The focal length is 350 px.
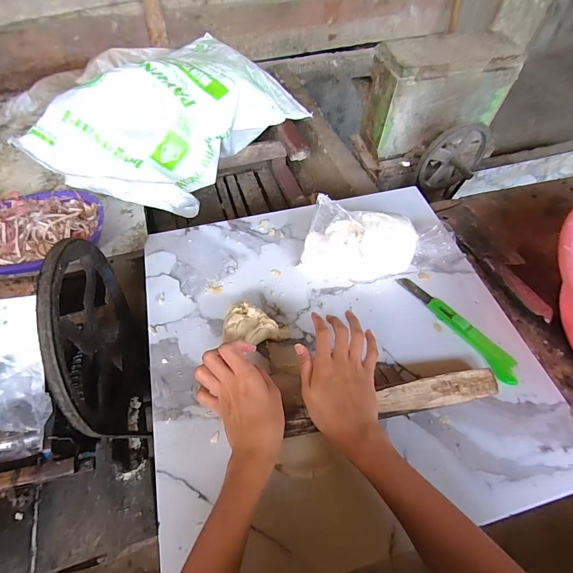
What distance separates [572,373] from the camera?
461 millimetres

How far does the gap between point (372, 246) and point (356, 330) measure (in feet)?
0.46

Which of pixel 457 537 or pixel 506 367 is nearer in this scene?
pixel 457 537

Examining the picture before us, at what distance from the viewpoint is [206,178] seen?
924 mm

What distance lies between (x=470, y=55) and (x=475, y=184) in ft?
3.52

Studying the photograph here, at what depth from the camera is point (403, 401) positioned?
39.8 centimetres

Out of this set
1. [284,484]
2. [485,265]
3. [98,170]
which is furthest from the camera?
[98,170]

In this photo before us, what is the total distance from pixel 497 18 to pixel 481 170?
61.0cm

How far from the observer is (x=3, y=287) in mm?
394

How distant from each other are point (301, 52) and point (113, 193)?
1.05 metres

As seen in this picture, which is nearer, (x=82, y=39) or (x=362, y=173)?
(x=362, y=173)

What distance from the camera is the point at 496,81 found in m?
0.87

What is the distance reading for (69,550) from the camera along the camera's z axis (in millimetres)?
519

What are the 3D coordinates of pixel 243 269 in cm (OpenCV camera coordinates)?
(-6.7, -2.6, 53.7)

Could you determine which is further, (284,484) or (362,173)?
(362,173)

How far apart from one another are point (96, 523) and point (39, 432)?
25.9cm

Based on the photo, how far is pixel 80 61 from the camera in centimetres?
117.9

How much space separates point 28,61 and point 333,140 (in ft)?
3.28

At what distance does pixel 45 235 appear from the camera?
0.72m

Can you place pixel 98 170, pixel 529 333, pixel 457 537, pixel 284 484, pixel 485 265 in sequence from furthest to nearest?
1. pixel 98 170
2. pixel 485 265
3. pixel 529 333
4. pixel 284 484
5. pixel 457 537

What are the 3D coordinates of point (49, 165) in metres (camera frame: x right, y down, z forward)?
(-0.564, -0.287, 0.823)

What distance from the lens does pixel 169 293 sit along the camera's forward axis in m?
0.51

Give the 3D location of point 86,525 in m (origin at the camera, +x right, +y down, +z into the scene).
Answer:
(-0.312, 0.374, 0.541)
